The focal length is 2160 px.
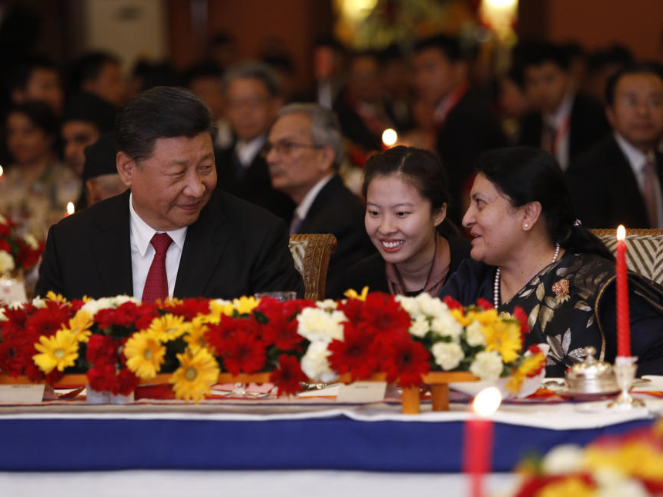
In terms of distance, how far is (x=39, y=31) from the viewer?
20171mm

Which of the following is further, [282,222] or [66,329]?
[282,222]

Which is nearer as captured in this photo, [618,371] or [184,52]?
[618,371]

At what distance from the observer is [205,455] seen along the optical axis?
4332mm

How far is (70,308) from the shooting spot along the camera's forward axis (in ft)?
16.1

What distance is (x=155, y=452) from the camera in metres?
4.35

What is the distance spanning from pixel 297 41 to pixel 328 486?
21.2 meters

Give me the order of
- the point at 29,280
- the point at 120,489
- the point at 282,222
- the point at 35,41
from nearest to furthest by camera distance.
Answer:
the point at 120,489 → the point at 282,222 → the point at 29,280 → the point at 35,41

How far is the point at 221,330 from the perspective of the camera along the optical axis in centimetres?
461

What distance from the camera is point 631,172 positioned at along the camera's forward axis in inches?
431

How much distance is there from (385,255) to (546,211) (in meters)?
0.88

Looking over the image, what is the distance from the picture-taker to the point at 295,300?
4.78m

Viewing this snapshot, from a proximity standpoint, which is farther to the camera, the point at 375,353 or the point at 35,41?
the point at 35,41

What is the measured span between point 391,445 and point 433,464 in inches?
3.9

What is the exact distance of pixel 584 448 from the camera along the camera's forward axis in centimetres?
412

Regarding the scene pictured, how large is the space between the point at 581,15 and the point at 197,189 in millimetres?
16602

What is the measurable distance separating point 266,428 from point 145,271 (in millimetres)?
2434

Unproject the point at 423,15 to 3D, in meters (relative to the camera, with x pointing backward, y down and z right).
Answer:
(-27.28, -2.96, 1.17)

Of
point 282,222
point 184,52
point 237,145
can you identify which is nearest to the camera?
point 282,222

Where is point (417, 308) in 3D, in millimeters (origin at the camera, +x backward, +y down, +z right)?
(-4500, 125, 180)

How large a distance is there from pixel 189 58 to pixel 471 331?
20.9m

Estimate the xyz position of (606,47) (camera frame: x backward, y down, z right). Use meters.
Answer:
(-22.14, -2.07, 2.82)

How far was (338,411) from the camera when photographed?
439 cm
